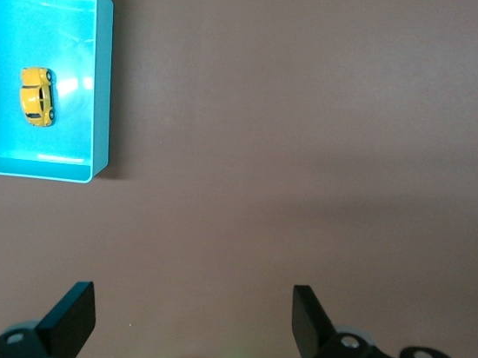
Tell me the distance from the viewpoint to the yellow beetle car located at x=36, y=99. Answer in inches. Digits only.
23.2
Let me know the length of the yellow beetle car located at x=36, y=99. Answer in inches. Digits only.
4.0
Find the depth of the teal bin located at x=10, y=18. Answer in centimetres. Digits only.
60.0
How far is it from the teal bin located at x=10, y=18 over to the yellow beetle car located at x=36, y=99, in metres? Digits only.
0.157
